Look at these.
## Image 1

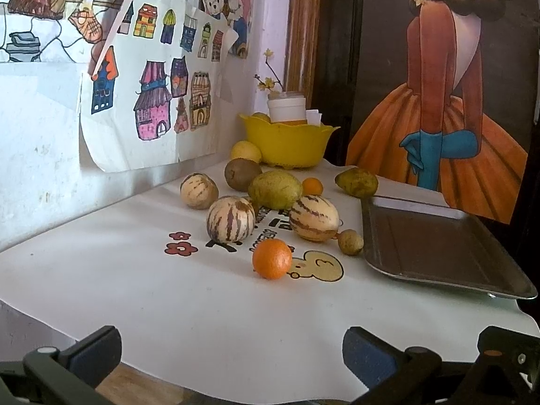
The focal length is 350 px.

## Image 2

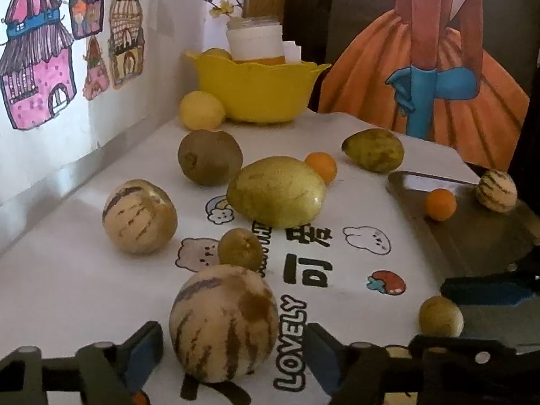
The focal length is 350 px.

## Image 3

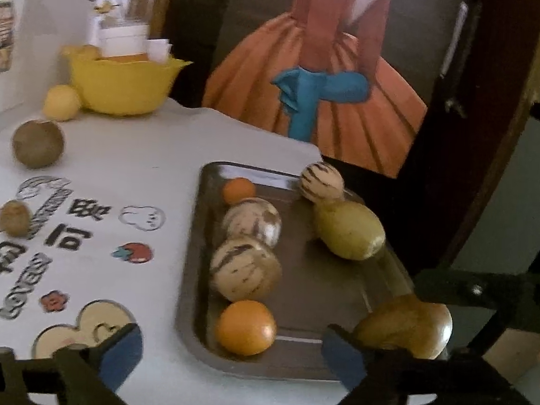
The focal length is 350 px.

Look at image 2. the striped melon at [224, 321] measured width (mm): 46
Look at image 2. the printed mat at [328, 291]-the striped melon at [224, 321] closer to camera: striped melon
